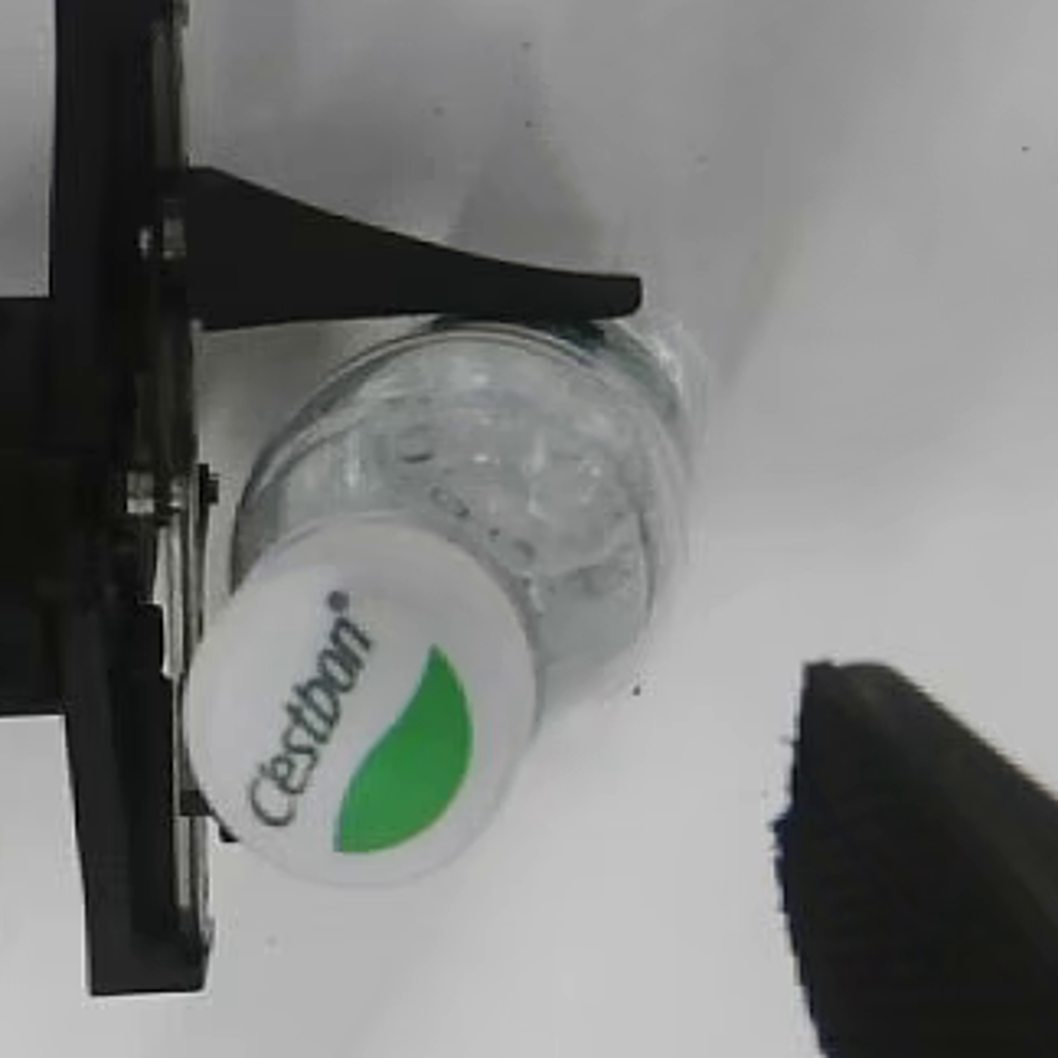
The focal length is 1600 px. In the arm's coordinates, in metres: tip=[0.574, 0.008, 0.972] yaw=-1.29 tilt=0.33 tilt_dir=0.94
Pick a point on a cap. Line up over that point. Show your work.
Cap: pixel (337, 713)
Spot straight below the gripper: (434, 699)
Offset right in the picture ≈ -0.008 m
Offset up in the picture ≈ -0.002 m
Picture right, in the arm's axes = (cos(yaw), sin(yaw)) = (cos(-1.29), sin(-1.29)) = (0.277, -0.961)
Picture up, in the arm's axes = (-sin(yaw), cos(yaw)) = (0.961, 0.277)
Move = offset right · picture right + offset up · picture up = -0.008 · (0.277, -0.961) + (-0.002) · (0.961, 0.277) = (-0.004, 0.007) m
Goal = tip + move = (0.574, 0.008) + (-0.004, 0.007) = (0.570, 0.015) m
Length of the move = √((-0.004)² + 0.007²) = 0.008 m
Lined up before the move (within 0.02 m)? 0.008 < 0.02, so yes
